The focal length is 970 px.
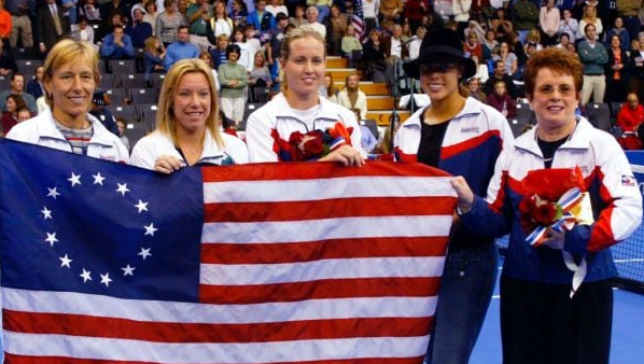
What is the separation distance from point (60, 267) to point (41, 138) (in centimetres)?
60

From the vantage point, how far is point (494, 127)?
4.50m

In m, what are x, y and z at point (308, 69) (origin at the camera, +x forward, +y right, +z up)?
(4.49, -0.06, 0.52)

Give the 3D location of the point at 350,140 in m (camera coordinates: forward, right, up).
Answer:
(4.55, 0.13, 0.19)

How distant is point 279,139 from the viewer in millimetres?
4570

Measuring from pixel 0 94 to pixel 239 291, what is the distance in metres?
12.0

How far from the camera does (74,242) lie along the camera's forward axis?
423 centimetres

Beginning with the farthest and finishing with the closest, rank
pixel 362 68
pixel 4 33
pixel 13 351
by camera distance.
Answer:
pixel 362 68 > pixel 4 33 > pixel 13 351

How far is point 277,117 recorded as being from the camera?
14.9ft

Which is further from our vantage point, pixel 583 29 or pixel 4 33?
pixel 583 29

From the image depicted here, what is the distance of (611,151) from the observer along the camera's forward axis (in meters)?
4.08

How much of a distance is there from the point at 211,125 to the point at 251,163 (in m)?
0.25

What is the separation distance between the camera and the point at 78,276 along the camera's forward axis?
13.8 feet

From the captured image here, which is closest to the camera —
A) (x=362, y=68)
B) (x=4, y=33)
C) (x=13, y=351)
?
(x=13, y=351)

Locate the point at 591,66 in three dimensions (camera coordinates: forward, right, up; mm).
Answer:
(20456, 5690, 2442)

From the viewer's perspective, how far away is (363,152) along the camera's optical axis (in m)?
4.53

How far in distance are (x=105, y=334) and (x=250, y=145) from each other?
1103 millimetres

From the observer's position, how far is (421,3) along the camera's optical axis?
21.2 meters

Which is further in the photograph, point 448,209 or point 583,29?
point 583,29

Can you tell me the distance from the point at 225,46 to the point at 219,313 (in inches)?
542

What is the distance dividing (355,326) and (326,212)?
0.54m

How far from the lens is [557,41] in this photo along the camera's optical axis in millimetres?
21769

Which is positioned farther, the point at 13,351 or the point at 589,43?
the point at 589,43
